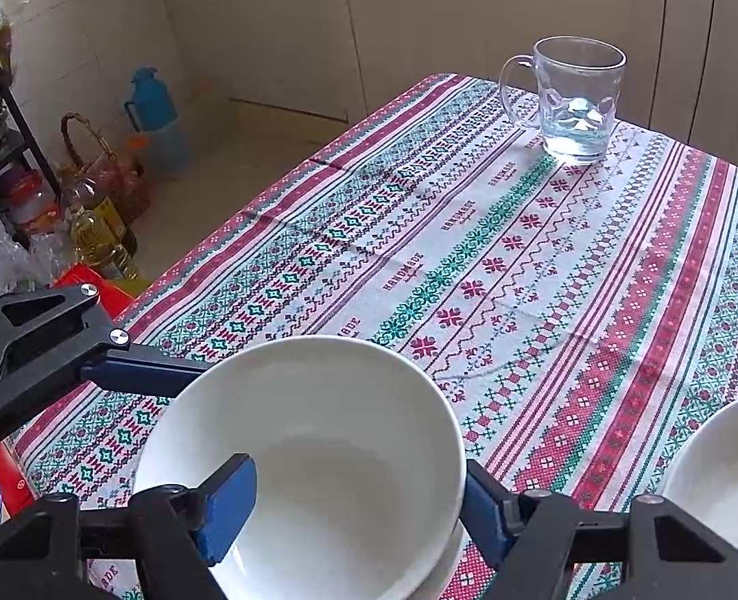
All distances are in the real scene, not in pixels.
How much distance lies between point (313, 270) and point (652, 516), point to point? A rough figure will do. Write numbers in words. three hundred thirteen millimetres
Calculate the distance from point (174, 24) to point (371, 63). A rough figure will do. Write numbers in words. eight hundred seventy-seven millimetres
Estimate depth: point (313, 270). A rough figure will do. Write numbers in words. three hundred seventy-two millimetres
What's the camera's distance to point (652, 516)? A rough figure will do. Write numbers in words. eighty millimetres
